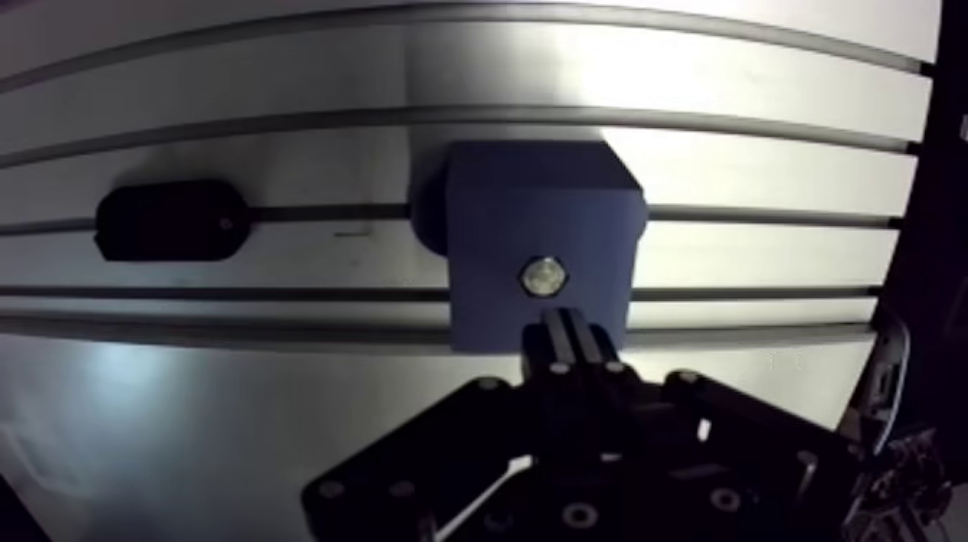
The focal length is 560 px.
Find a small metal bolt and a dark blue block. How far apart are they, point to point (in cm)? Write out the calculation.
Small metal bolt: pixel (542, 278), depth ≈ 21.7 cm
Dark blue block: pixel (546, 201), depth ≈ 20.2 cm
Offset across the image ≈ 2.9 cm
Depth offset = 21.7 - 20.2 = 1.5 cm
Distance = √(offset across the image² + depth offset²) = √(2.9² + 1.5²) = 3.3 cm
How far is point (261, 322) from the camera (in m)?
0.321
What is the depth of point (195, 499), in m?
0.401
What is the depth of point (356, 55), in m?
0.242
